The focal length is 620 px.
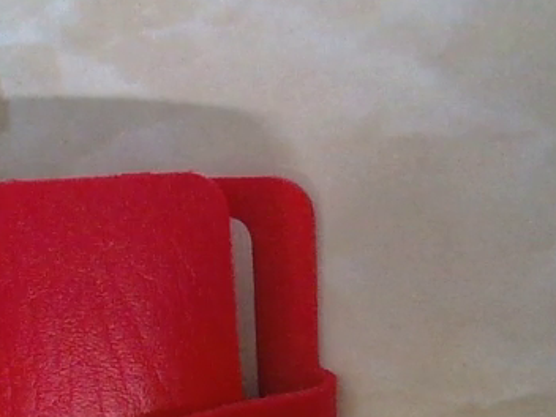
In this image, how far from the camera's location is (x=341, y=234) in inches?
3.57

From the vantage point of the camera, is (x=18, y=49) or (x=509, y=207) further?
(x=18, y=49)

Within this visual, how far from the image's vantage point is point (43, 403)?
0.301 feet

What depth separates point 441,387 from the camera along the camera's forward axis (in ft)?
0.289

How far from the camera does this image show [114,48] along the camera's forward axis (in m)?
0.101

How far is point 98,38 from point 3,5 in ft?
0.067

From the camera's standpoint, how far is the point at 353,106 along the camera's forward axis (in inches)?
3.47

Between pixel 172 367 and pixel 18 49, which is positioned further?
pixel 18 49

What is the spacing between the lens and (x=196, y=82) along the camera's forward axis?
9.6 cm

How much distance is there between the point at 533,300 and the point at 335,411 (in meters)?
0.033

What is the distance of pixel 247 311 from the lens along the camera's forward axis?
0.310 ft

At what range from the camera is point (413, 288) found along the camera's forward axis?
8.8 cm

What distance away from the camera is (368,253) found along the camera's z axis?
0.090m

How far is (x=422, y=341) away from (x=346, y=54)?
0.042 meters

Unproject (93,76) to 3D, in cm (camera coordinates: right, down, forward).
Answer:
(-3.0, -2.2, 10.3)

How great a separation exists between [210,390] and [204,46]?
0.051m

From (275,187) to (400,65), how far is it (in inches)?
0.95

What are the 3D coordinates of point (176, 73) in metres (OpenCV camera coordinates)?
(-0.016, -0.021, 0.097)

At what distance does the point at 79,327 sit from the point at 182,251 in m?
0.020

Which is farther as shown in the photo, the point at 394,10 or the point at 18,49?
the point at 18,49

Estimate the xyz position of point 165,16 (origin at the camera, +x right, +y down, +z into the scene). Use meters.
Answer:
(-0.017, -0.029, 0.097)
